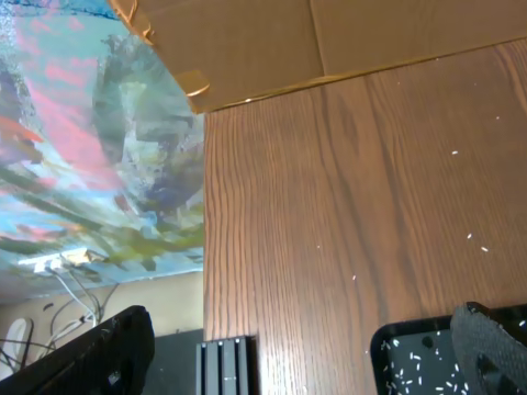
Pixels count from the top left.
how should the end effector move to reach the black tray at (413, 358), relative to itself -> 5 in to the right, 9 in down, 7 in forward
